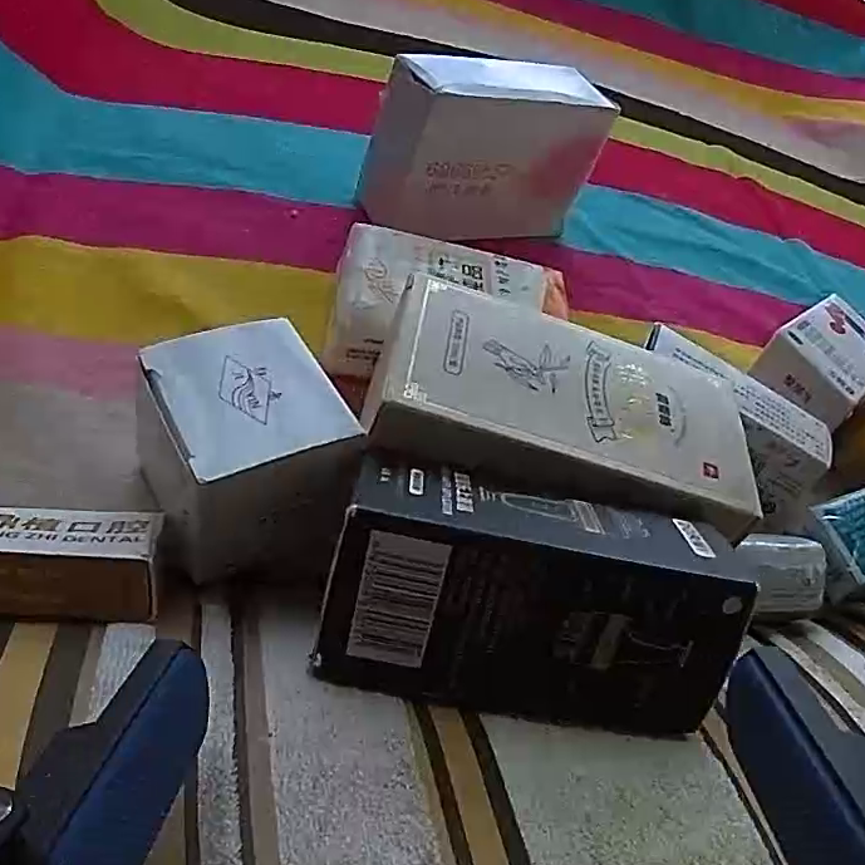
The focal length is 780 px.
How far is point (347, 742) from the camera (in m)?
0.133
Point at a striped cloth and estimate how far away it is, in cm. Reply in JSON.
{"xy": [103, 96], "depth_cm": 28.9}
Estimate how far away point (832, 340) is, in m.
0.277
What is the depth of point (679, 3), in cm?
61.0
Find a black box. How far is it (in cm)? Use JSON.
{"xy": [480, 594], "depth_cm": 14.2}
